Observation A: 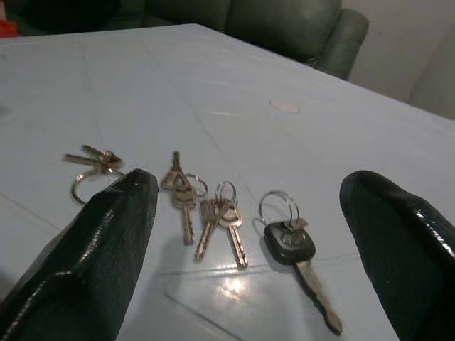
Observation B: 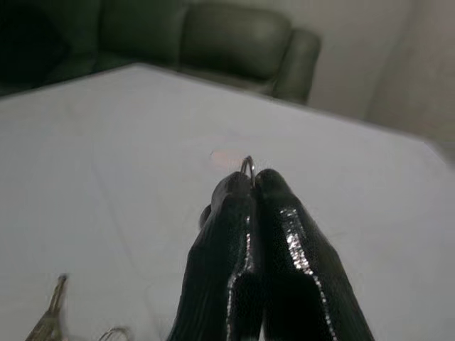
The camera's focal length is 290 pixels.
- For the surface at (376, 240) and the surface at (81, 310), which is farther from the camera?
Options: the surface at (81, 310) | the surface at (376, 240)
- the surface at (376, 240)
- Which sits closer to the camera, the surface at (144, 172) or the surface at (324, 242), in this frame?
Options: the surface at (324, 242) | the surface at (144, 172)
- the surface at (324, 242)
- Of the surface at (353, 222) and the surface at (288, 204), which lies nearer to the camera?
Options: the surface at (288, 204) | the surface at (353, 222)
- the surface at (288, 204)
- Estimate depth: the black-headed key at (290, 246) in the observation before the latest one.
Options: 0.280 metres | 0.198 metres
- 0.198 metres
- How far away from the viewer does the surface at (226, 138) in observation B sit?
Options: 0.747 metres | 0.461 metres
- 0.461 metres
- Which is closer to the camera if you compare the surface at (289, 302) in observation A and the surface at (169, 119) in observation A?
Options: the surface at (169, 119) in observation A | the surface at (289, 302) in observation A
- the surface at (289, 302) in observation A
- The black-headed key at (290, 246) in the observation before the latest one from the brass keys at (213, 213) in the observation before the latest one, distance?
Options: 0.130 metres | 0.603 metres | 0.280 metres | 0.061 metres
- 0.061 metres
